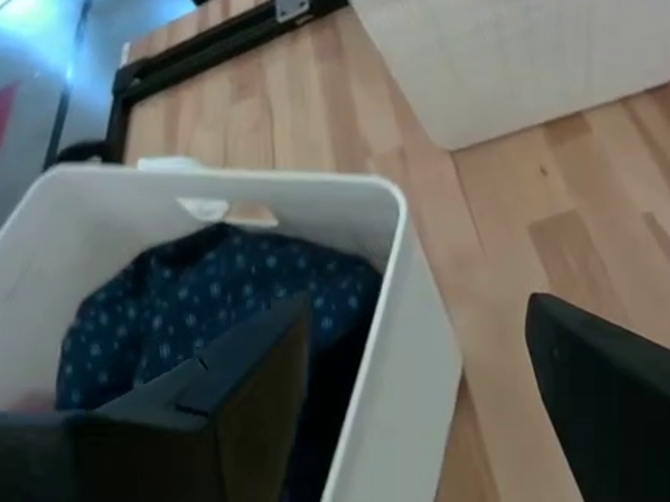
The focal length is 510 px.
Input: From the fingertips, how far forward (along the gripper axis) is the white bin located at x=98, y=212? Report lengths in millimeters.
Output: 249 millimeters along the approach axis.
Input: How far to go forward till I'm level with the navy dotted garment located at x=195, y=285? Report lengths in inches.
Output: Still 5.2 inches.
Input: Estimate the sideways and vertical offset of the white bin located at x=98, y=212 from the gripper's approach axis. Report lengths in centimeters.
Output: Go 21.1 centimeters to the left and 5.4 centimeters down.
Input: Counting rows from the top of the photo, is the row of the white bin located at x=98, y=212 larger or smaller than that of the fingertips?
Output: The row number is smaller for the white bin located at x=98, y=212.
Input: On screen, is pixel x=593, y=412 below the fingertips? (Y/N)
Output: Y.
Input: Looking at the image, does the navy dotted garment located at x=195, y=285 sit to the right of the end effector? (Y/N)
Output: N
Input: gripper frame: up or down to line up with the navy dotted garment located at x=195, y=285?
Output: You'd move down.
